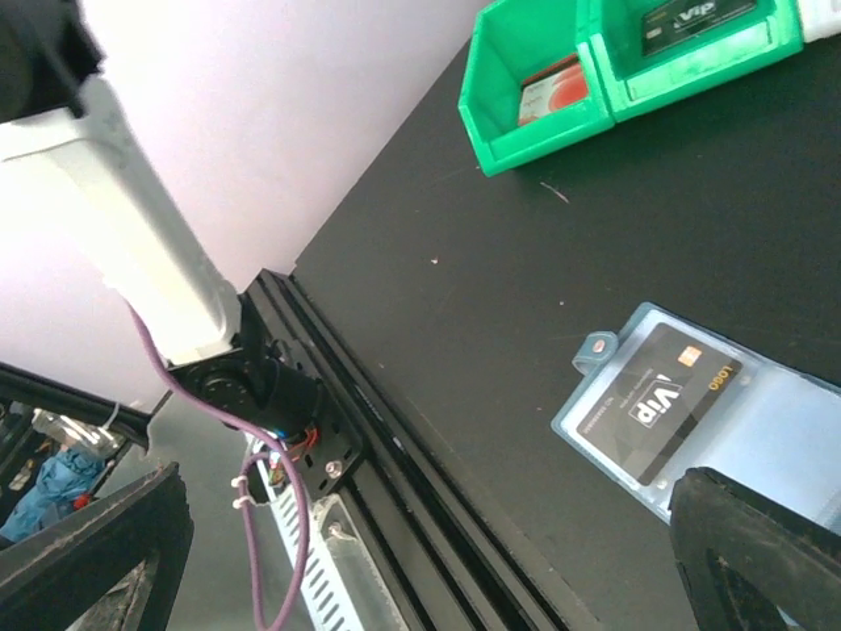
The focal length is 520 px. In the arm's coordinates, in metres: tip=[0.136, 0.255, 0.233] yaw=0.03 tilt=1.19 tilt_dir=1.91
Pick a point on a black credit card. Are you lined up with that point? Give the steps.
Black credit card: pixel (664, 401)
Spot straight below the gripper: (720, 617)
Error right in the image ~ 0.006 m (as if seen from straight overhead; perspective puts the point's pixel left of the landing spot)
Error up in the image ~ 0.106 m
Image right, in the arm's axes = (cos(yaw), sin(yaw)) = (cos(0.03), sin(0.03)) = (1.000, 0.030)
Image up, in the arm's axes = (-sin(yaw), cos(yaw)) = (-0.030, 1.000)
Move = error right * image right + error up * image up = 0.006 * (1.000, 0.030) + 0.106 * (-0.030, 1.000) = (0.003, 0.106) m
New position = tip + move = (0.136, 0.255) + (0.003, 0.106) = (0.139, 0.361) m
Length of the move = sqrt(0.003**2 + 0.106**2) = 0.106 m
Lined up (within 0.02 m)? 0.106 >= 0.02, so no
